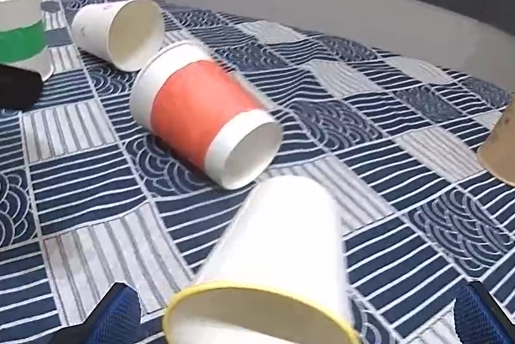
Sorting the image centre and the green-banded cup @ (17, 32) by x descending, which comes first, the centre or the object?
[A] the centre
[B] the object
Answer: A
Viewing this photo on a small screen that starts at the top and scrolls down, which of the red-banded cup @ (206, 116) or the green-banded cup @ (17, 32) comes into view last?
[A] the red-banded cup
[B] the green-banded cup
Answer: A
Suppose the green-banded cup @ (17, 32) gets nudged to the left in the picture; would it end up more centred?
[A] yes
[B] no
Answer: B
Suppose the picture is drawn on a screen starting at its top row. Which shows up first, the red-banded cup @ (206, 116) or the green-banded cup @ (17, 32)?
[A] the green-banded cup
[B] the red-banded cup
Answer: A
